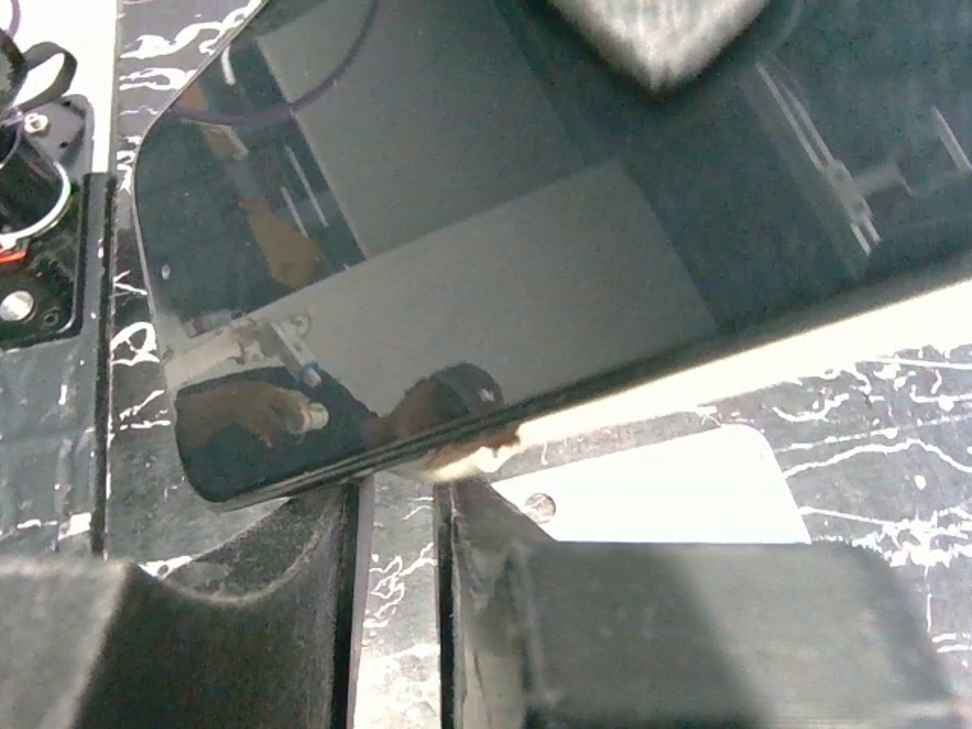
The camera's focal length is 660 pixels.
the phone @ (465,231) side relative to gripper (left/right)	right
